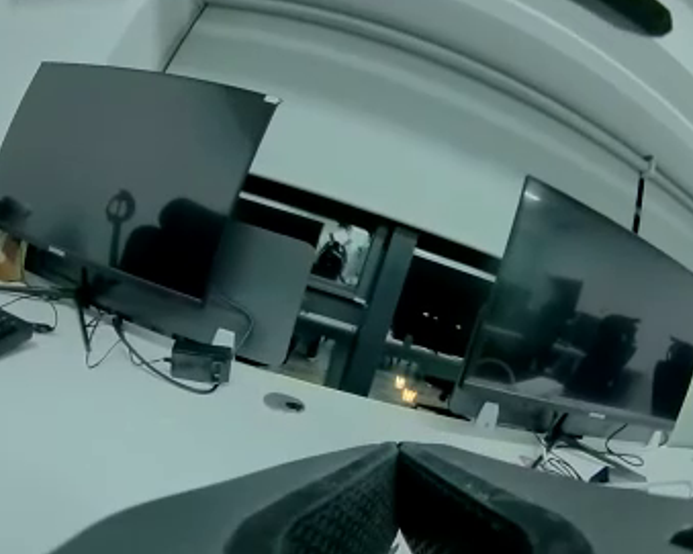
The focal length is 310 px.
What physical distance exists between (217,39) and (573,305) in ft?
4.02

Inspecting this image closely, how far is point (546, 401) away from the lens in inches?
17.01

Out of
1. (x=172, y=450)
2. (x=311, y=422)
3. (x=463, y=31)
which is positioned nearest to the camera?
(x=172, y=450)

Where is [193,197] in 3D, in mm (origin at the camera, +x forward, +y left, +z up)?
(459, 239, 125)

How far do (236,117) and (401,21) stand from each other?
70.0cm

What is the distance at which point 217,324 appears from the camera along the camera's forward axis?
0.55 metres

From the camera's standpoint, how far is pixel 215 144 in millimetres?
463

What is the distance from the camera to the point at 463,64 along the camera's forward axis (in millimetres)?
819

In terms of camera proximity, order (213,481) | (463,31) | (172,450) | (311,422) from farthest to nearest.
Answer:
(463,31) → (311,422) → (172,450) → (213,481)

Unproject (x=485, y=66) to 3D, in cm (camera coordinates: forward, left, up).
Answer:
(80.7, -41.4, 67.3)

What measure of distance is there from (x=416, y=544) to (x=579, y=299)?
50.5 centimetres

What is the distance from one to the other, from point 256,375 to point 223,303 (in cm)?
14.2

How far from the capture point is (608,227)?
0.42 m

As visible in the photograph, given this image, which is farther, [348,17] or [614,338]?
[348,17]

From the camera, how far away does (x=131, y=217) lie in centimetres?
45.6

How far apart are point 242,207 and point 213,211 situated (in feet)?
1.63

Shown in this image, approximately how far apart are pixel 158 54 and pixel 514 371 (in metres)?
1.28

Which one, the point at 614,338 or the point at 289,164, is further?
the point at 289,164

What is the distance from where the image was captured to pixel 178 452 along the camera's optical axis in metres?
0.27

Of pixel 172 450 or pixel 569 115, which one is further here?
pixel 569 115

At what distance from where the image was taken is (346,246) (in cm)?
95.1

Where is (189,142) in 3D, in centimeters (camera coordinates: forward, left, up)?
(46.2, 25.6, 21.8)

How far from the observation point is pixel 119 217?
456 mm
